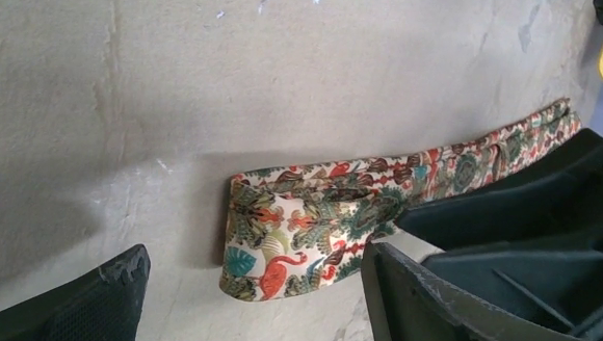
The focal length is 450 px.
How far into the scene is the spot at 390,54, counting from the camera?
Roughly 0.254 m.
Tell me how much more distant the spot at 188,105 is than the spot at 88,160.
Roughly 0.022 m.
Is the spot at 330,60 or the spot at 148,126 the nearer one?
The spot at 148,126.
